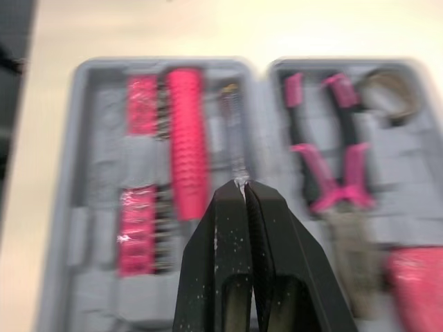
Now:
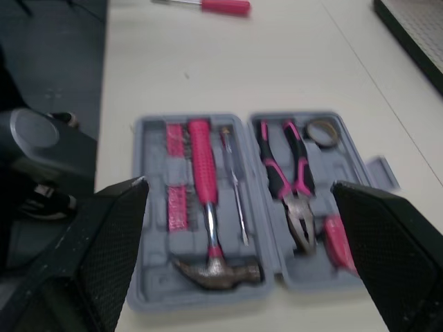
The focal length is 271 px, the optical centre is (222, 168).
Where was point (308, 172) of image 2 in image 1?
[366, 164]
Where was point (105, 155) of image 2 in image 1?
[31, 124]
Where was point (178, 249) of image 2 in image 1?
[132, 310]
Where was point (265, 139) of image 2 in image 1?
[296, 104]
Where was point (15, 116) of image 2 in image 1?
out of view
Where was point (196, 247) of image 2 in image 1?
[166, 304]
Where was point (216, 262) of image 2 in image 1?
out of view
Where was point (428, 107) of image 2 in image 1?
out of view
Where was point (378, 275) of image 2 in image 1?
on the gripper
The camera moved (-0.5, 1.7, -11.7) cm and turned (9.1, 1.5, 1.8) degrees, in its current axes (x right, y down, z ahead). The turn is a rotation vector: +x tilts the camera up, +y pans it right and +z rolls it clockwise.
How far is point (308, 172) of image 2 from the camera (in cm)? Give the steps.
In image 1: (366, 164)
Lens distortion: small
With the camera's turn undone = (366, 164) rotated by (-9.1, -1.5, -1.8) degrees = (359, 203)
Disparity in x = 359 - 308 = 51 px
Pixels from centre = 359 - 222 = 137 px
Depth = (focal length * move right - pixels from centre * move ahead) / disparity = (271 * (-0.5) - 137 * (-11.7)) / 51 = (-135.5 - (-1602.9)) / 51 = 1467.4 / 51 = 28.8 cm
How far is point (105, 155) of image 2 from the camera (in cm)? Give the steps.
In image 1: (31, 124)
Lens distortion: small
With the camera's turn undone = (31, 124) rotated by (-9.1, -1.5, -1.8) degrees = (22, 173)
Disparity in x = 22 - 105 = -83 px
Pixels from centre = 22 - 222 = -200 px
Depth = (focal length * move right - pixels from centre * move ahead) / disparity = (271 * (-0.5) - (-200) * (-11.7)) / (-83) = (-135.5 - 2340) / (-83) = -2475.5 / (-83) = 29.8 cm
